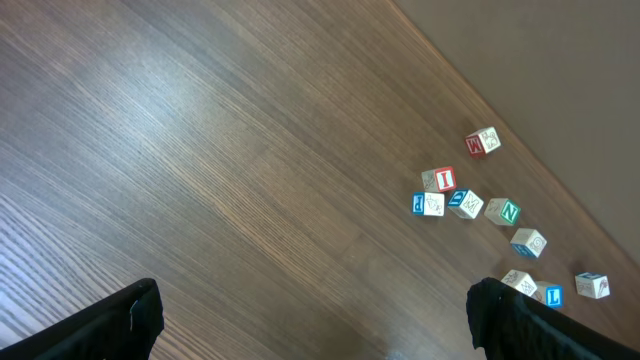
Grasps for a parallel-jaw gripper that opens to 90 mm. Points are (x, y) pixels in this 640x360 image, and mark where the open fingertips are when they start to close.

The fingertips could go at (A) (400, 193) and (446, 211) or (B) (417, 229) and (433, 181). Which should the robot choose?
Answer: A

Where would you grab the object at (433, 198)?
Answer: [[409, 184], [438, 221]]

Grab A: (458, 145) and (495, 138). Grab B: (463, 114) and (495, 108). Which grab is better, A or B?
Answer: A

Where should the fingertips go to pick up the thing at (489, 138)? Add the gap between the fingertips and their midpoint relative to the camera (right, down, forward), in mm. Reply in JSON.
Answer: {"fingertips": [[469, 128], [481, 158]], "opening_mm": 49, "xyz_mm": [231, -55, 483]}

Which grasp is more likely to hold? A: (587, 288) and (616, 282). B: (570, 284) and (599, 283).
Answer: B

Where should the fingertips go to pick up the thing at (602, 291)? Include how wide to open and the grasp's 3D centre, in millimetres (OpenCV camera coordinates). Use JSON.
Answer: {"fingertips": [[570, 293], [598, 272]], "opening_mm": 69, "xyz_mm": [429, 166, 521]}

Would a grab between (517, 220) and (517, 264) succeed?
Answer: Yes

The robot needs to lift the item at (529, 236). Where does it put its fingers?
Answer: [[519, 265], [525, 220]]

